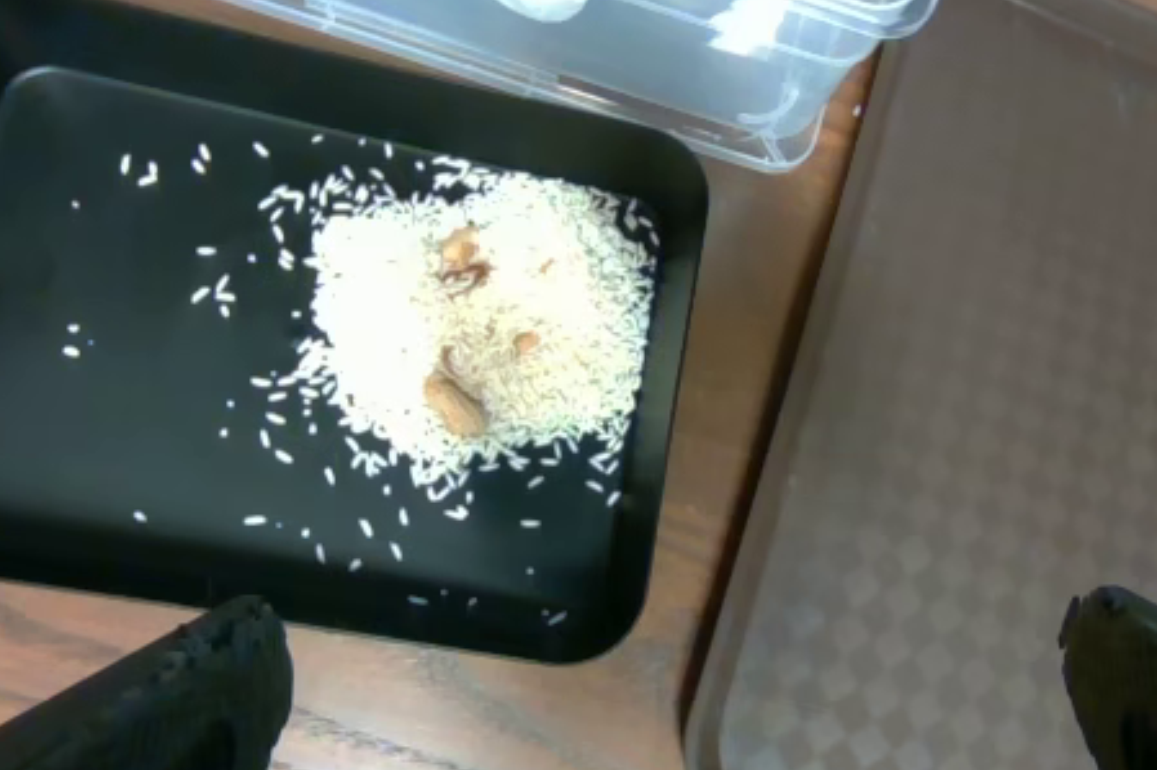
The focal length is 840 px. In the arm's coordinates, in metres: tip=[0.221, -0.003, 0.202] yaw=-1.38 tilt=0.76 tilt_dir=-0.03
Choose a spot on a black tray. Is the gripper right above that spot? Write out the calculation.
Black tray: pixel (14, 444)
Spot straight below the gripper: (542, 601)
Offset right in the image ≈ -0.178 m
Offset up in the image ≈ 0.049 m
Image right, in the arm's axes = (cos(yaw), sin(yaw)) = (cos(-1.38), sin(-1.38)) = (0.190, -0.982)
Image up, in the arm's axes = (-sin(yaw), cos(yaw)) = (0.982, 0.190)
Move = offset right × image right + offset up × image up = -0.178 × (0.190, -0.982) + 0.049 × (0.982, 0.190) = (0.014, 0.184) m
Target = tip + move = (0.221, -0.003) + (0.014, 0.184) = (0.235, 0.181) m
Length of the move = √(0.014² + 0.184²) = 0.185 m
Lined up (within 0.02 m)? 0.185 ≥ 0.02, so no
